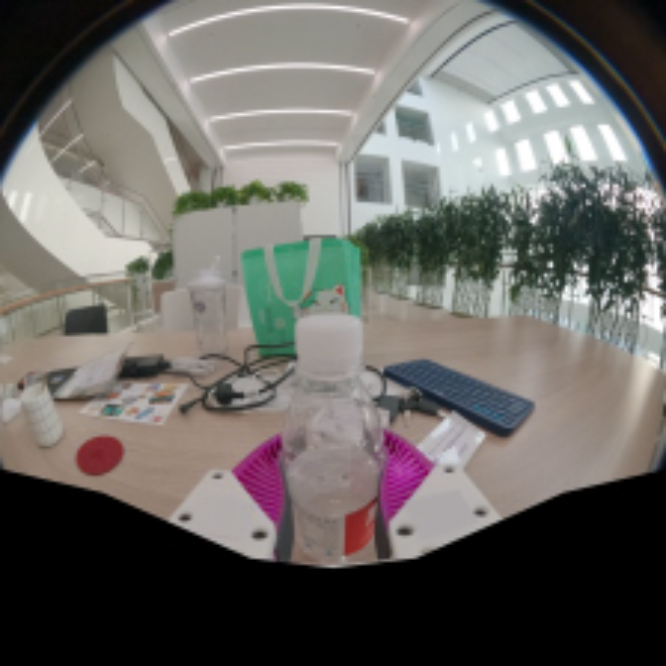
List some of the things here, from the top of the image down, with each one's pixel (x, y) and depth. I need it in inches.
green potted plant: [286, 191]; 102.6 in
green potted plant: [254, 191]; 99.9 in
green potted plant: [227, 194]; 97.7 in
green potted plant: [197, 200]; 94.1 in
green potted plant: [477, 230]; 86.8 in
green potted plant: [396, 233]; 147.3 in
green potted plant: [162, 272]; 102.9 in
green shopping bag: [286, 283]; 20.9 in
green potted plant: [141, 289]; 101.6 in
sticker sheet: [126, 402]; 12.7 in
blue keyboard: [498, 411]; 11.7 in
white plastic packet: [456, 438]; 9.6 in

